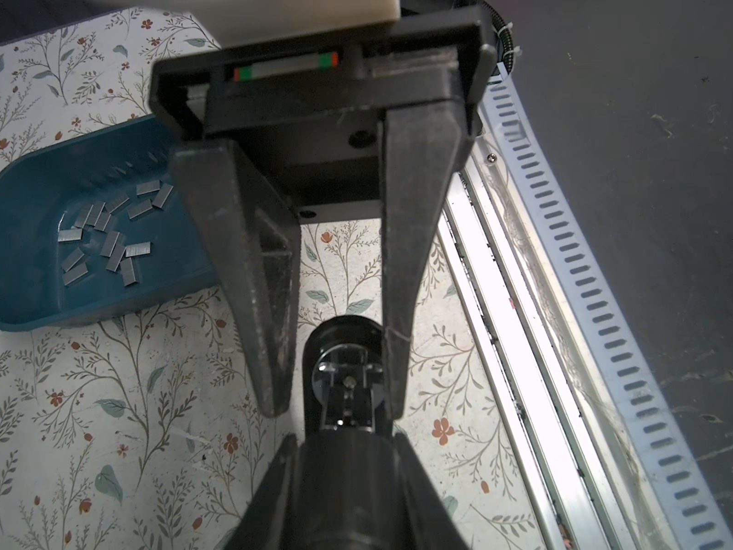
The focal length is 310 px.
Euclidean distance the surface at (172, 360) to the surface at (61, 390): 114 mm
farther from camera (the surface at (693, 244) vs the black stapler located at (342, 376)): the surface at (693, 244)
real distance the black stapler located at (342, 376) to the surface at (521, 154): 327 mm
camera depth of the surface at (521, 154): 340 mm
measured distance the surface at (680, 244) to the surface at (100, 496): 570 mm
